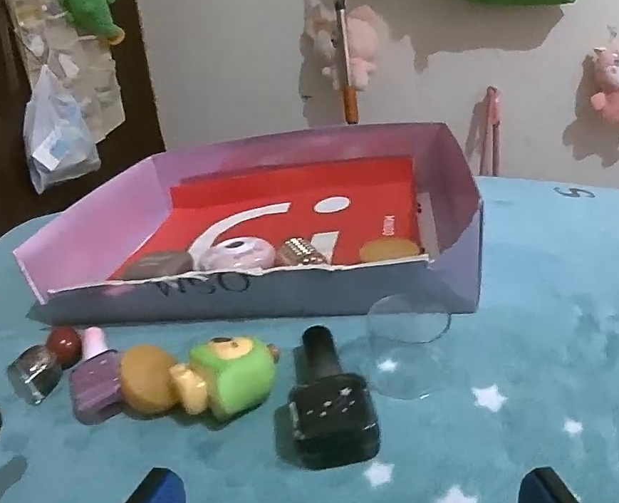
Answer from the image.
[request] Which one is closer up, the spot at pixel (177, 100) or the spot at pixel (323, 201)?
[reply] the spot at pixel (323, 201)
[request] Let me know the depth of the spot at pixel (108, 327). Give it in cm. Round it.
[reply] about 29 centimetres
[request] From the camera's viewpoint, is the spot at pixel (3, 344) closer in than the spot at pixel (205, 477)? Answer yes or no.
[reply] no
